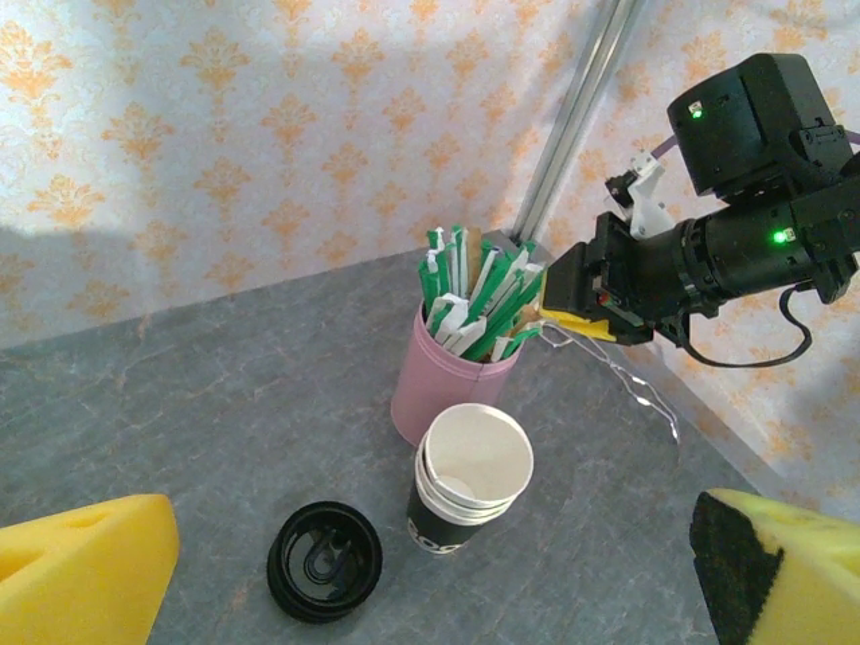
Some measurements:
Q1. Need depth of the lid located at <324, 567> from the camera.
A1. 17.2 in.

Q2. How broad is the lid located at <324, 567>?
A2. 3.4 in.

